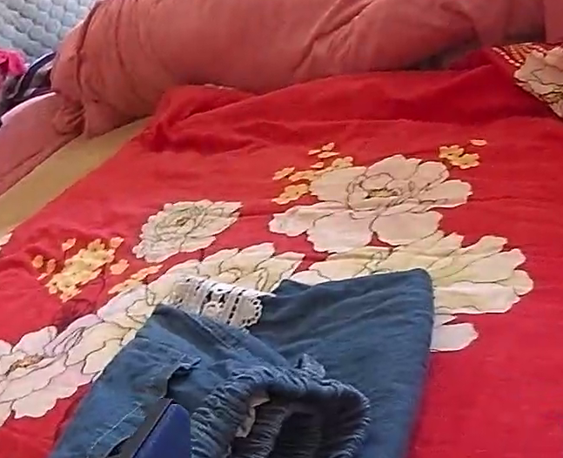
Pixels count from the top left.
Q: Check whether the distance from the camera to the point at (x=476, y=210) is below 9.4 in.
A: no
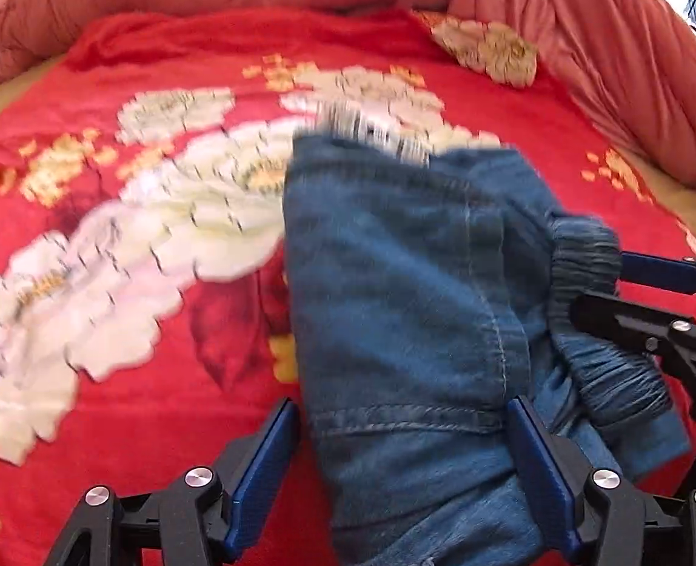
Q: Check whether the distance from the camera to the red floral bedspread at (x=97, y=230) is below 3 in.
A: no
